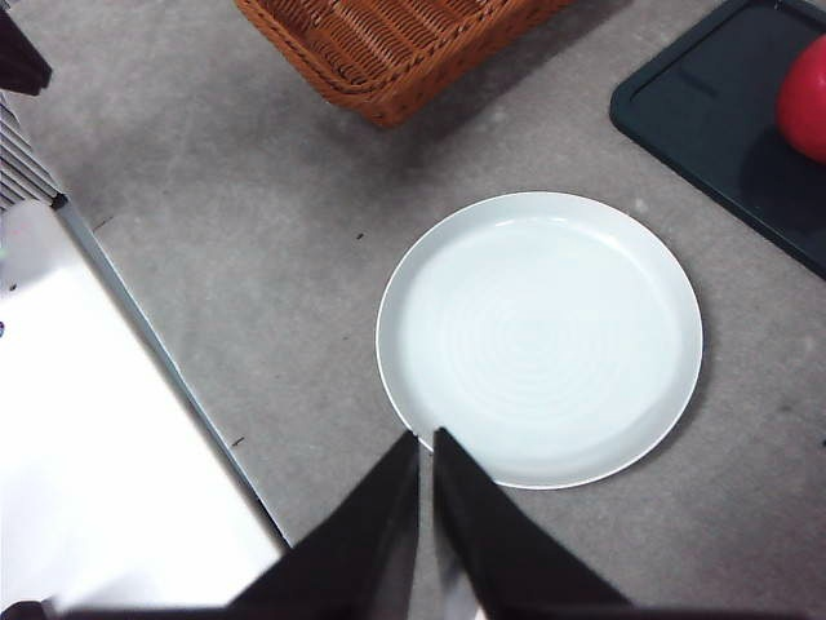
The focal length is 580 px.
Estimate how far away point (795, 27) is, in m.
0.409
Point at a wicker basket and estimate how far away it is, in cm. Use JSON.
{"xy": [380, 57], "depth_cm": 46.7}
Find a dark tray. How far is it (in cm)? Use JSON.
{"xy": [698, 106], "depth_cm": 39.8}
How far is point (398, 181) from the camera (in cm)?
42.4
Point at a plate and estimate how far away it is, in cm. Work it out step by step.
Location: (540, 328)
Edges: (397, 266), (683, 408)
Size in the image = √((683 - 397)² + (408 - 266)²) = 319 px
Actual size ≈ 18.6 cm
Depth = focal length · actual size / size in the image = 580 · 18.6 / 319 = 33.8 cm
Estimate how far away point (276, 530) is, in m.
0.343
